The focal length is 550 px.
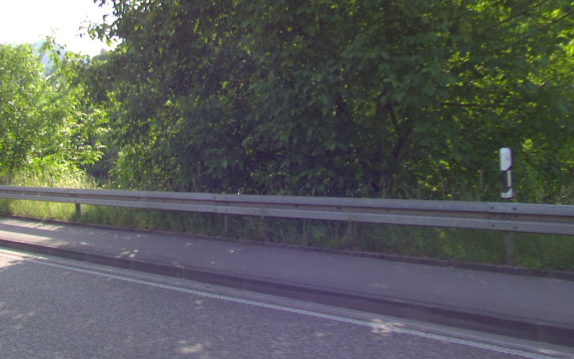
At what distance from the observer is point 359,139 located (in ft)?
29.8

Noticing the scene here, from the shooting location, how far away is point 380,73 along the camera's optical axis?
28.4 ft

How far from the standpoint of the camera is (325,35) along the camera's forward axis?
900cm

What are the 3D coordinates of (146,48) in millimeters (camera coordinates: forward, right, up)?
(9958, -2613, 2386)

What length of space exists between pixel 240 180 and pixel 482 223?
19.8 feet

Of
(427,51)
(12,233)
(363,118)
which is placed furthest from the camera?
(12,233)

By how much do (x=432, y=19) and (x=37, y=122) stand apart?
1181 cm

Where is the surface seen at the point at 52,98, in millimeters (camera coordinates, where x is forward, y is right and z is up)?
(17378, -7807, 2621)

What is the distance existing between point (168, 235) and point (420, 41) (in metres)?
4.90

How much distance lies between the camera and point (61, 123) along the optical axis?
49.5ft

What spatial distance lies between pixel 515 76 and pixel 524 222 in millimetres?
2712

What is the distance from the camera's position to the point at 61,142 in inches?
701

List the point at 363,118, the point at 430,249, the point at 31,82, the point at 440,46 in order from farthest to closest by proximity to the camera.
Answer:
1. the point at 31,82
2. the point at 363,118
3. the point at 440,46
4. the point at 430,249

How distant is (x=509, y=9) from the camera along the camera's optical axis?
821cm

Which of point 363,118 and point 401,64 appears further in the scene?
point 363,118

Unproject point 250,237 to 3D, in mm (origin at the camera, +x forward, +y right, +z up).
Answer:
(8464, -570, -847)

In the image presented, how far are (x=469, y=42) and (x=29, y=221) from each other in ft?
30.3

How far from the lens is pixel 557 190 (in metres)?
9.86

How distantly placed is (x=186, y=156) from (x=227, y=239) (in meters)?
2.45

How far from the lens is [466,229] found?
7554 mm

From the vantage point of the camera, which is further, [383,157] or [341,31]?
[383,157]

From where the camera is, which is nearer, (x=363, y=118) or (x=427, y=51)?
(x=427, y=51)

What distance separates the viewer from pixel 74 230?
10265mm
